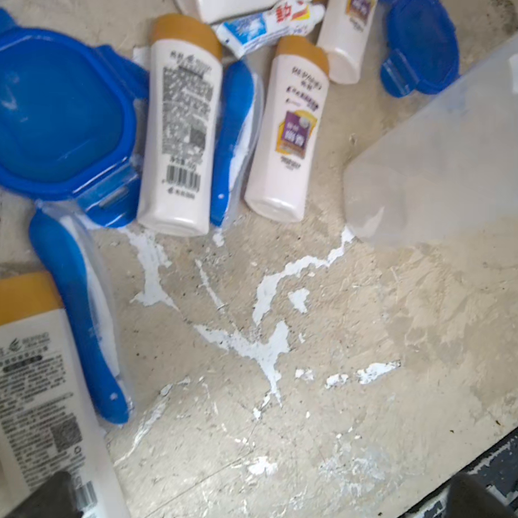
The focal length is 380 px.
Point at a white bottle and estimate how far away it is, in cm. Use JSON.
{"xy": [276, 192], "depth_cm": 22.5}
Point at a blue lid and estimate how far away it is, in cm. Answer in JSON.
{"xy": [421, 66], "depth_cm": 32.5}
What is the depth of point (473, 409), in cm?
30.3
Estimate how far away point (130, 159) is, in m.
0.203
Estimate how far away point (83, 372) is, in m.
0.182
